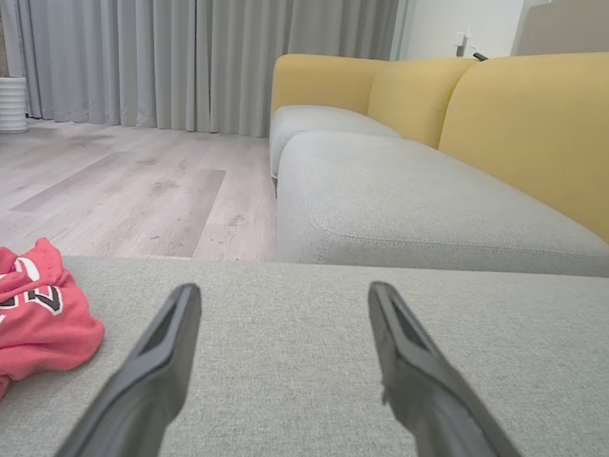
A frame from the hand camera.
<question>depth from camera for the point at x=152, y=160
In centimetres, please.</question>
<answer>Looks like 244.3 centimetres.</answer>
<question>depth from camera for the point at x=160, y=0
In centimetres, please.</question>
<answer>Looks like 330.3 centimetres.</answer>
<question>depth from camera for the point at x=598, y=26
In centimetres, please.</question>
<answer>Looks like 135.6 centimetres.</answer>
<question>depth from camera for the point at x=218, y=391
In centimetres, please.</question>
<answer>Looks like 24.3 centimetres.</answer>
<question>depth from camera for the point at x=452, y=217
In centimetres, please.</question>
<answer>Looks like 73.5 centimetres.</answer>
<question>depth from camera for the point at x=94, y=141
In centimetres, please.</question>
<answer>Looks like 280.6 centimetres.</answer>
